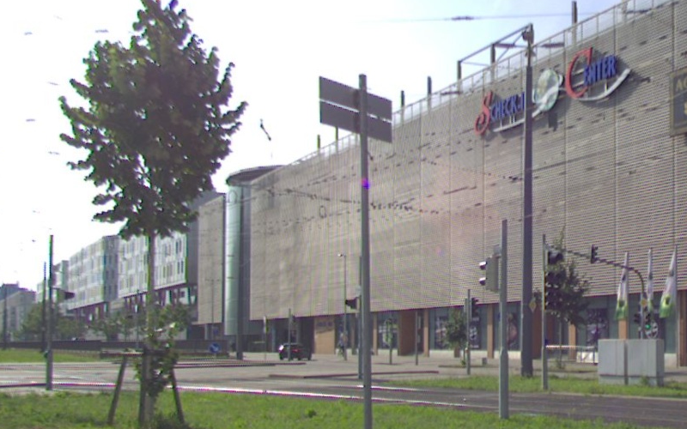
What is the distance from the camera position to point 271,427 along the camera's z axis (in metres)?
13.5

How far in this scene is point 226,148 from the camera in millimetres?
12786

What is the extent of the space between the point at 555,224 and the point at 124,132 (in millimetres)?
51768

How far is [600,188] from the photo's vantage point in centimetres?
5649

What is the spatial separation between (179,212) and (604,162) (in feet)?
189

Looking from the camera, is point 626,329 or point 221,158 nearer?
point 221,158

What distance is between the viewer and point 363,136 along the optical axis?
8188mm

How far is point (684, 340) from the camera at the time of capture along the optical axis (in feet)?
159

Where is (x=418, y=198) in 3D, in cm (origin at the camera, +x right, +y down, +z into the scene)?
(702, -143, 7941)

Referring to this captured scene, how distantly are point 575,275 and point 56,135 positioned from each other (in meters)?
37.6

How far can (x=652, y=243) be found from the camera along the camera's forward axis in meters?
50.6

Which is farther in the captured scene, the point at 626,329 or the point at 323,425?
the point at 626,329

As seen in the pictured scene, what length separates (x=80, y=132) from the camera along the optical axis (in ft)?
43.5

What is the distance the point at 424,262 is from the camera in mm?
78633

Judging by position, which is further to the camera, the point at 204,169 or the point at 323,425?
the point at 323,425

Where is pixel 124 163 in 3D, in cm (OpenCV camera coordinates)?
(-293, -63, 1276)

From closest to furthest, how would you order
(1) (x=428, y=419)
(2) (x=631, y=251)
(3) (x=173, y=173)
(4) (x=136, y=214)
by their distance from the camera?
(3) (x=173, y=173) → (4) (x=136, y=214) → (1) (x=428, y=419) → (2) (x=631, y=251)

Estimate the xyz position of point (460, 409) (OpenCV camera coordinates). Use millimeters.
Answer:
(2498, 4055, 18053)

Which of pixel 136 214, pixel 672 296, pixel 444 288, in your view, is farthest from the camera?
pixel 444 288

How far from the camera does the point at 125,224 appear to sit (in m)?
12.8

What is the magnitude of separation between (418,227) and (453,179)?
7.17 metres

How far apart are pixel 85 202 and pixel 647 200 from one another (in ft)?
149

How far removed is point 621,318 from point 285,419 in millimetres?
39513
